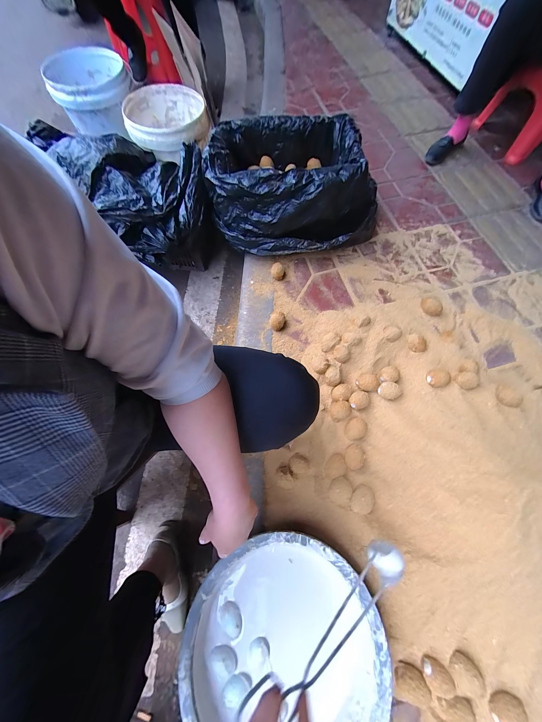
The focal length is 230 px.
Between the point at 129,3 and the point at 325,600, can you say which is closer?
the point at 325,600

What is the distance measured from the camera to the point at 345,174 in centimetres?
70.8

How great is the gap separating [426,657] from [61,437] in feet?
2.660

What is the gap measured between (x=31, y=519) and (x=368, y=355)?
2.519ft

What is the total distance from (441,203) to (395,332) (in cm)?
84.2

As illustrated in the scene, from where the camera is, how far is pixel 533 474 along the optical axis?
48.6 centimetres

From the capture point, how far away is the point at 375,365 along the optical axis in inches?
28.55

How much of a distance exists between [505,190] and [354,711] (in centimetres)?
193.6

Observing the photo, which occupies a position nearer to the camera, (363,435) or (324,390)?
(363,435)

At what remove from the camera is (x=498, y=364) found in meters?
0.757

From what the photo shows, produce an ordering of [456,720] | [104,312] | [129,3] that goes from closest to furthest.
[104,312], [456,720], [129,3]

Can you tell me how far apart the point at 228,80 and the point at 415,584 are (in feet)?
8.901

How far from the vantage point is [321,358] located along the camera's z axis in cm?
70.5

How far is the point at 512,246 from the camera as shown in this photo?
37.12 inches

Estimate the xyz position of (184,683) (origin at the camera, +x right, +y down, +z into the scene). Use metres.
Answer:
(-0.162, 0.602, 0.426)

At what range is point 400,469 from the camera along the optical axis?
1.869ft

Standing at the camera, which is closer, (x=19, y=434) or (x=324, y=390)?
(x=19, y=434)

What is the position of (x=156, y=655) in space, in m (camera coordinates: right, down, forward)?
(-0.300, 0.775, 0.600)

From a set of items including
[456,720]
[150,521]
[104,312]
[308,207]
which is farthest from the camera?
[308,207]

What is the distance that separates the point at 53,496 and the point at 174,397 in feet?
0.422

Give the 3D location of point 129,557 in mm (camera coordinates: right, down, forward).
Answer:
(-411, 570, 660)

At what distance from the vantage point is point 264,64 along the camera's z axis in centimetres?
146.9

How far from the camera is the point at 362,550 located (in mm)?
524
